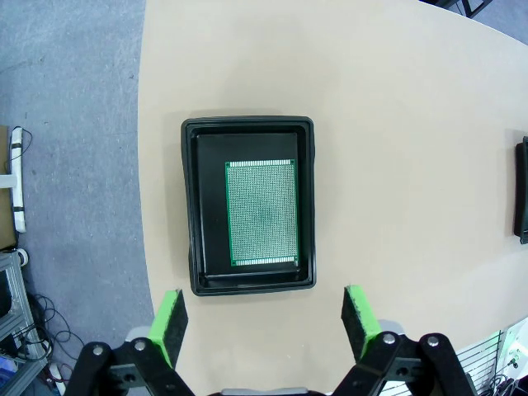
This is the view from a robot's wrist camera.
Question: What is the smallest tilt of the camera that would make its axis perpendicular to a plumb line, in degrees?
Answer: 81

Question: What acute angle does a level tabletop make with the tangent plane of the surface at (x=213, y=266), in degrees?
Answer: 1

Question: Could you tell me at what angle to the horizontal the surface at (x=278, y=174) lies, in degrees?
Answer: 1

